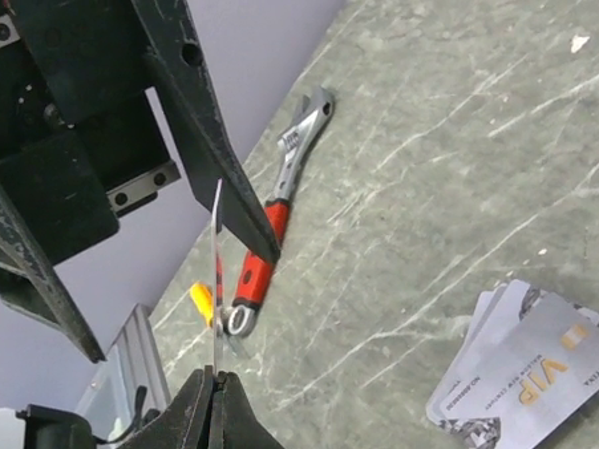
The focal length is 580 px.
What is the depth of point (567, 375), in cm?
26.9
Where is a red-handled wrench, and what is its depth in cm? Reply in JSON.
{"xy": [311, 120], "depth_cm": 54.7}
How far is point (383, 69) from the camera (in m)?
0.504
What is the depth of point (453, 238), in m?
0.370
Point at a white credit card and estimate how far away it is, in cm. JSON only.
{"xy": [557, 359], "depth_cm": 27.6}
